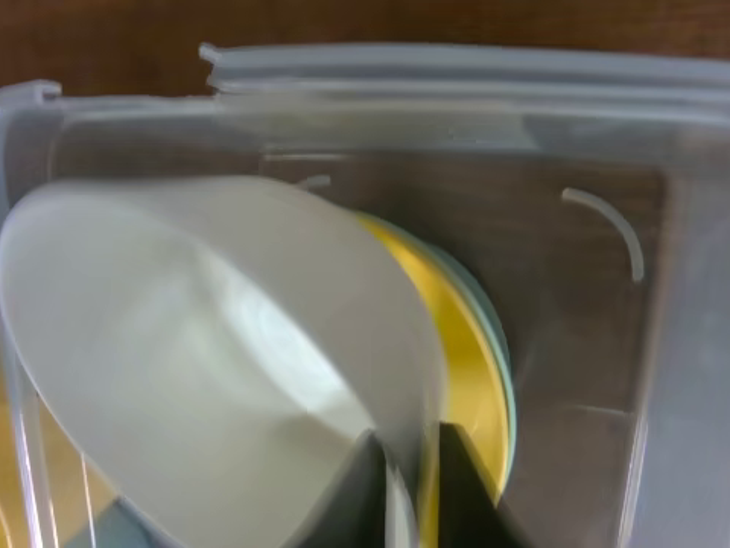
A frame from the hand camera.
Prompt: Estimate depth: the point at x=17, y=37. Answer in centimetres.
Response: Close to 26.9 cm.

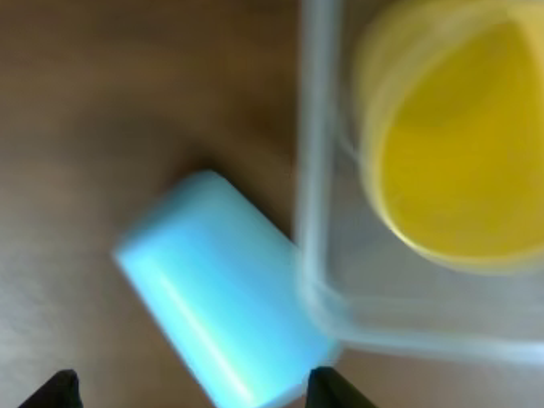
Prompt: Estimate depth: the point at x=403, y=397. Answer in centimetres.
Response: Close to 30.2 cm.

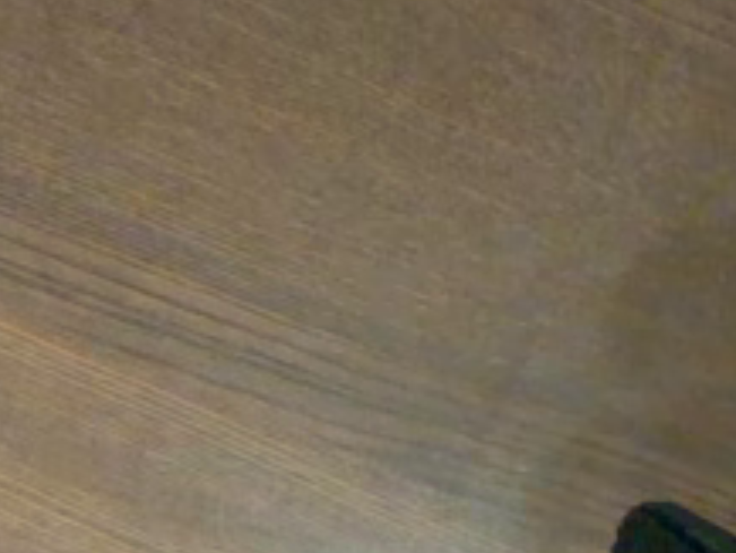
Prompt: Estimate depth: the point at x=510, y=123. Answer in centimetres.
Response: Close to 38.6 cm.

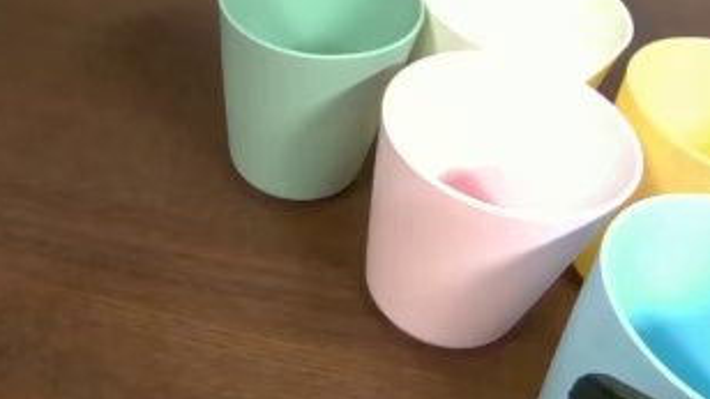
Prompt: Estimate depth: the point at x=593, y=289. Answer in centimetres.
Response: Close to 20.9 cm.

